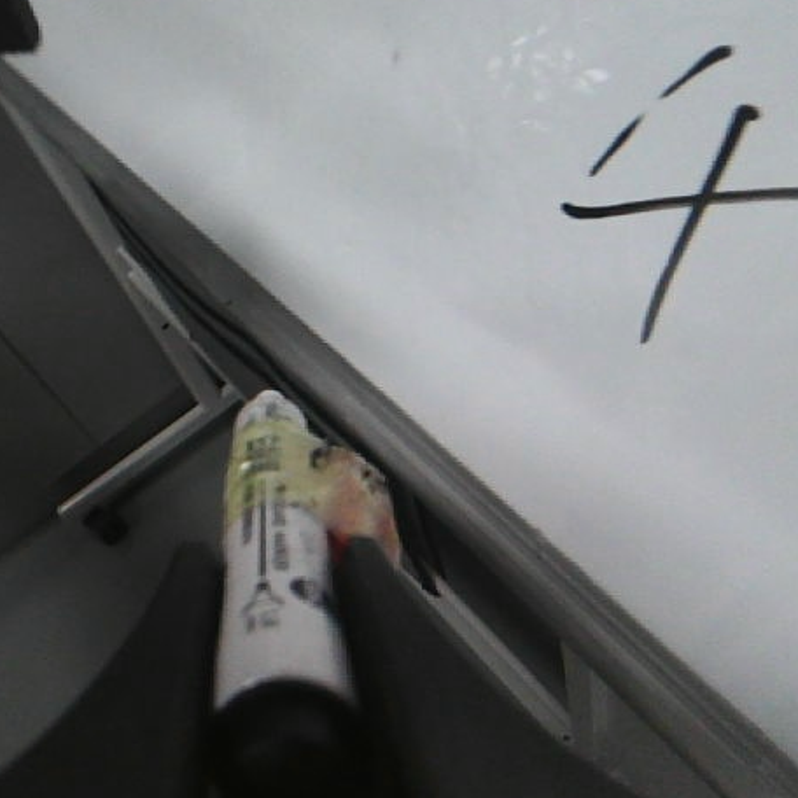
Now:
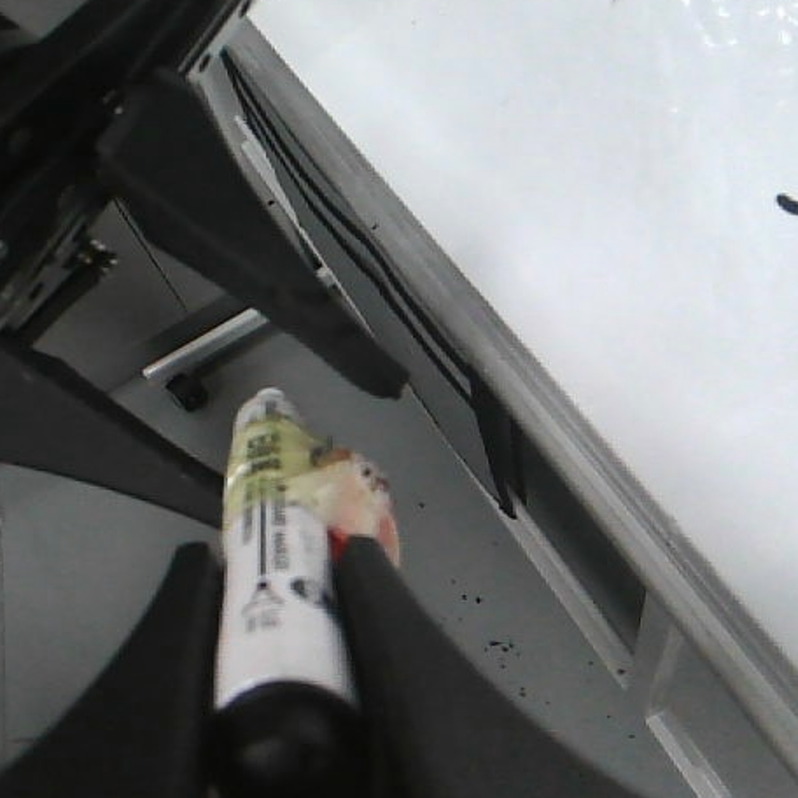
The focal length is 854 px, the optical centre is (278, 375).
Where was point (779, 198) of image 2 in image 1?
[564, 206]
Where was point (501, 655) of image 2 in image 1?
hidden
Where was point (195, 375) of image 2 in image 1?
[111, 508]
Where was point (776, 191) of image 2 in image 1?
[560, 200]
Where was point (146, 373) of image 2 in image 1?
[60, 512]
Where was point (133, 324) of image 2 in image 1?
[42, 462]
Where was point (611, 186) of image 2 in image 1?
[424, 224]
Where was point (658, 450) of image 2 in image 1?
[506, 461]
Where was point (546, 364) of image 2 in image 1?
[397, 400]
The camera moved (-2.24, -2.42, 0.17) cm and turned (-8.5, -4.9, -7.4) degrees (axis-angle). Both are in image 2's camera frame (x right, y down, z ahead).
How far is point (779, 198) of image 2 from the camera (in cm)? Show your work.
Same point in image 1: (564, 206)
Lens distortion: small
Without the rotation = (564, 206) rotated by (8.5, 4.9, 7.4) degrees = (691, 108)
Disparity in y = 108 - 198 = -90 px
Pixels from centre = 108 - 375 = -267 px
Depth = (focal length * move down - pixels from centre * move ahead) / disparity = (854 * (-2.42) - (-267) * 0.17) / (-90) = (-2066.68 - (-45.39)) / (-90) = -2021.29 / (-90) = 22.5 cm
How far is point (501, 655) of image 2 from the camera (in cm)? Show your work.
Same point in image 1: hidden, so can't triangulate
Estimated depth ≈ 105.1 cm
